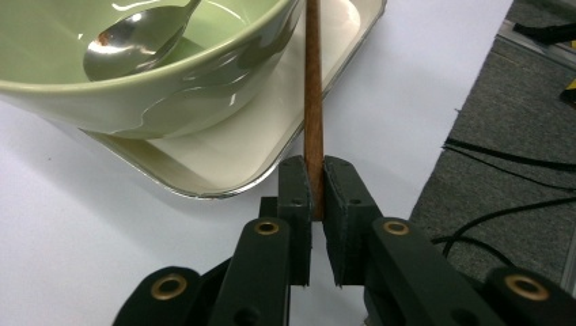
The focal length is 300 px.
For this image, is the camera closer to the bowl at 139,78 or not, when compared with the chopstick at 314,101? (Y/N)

Y.

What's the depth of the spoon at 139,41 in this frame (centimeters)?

Approx. 12.0 centimeters.

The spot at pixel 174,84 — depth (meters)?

Approx. 0.069 meters.

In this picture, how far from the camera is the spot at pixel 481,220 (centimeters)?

Approx. 75.6 centimeters.

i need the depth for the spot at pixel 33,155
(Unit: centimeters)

Approx. 12.7 centimeters.

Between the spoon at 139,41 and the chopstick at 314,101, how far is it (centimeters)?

Approx. 7.7 centimeters.

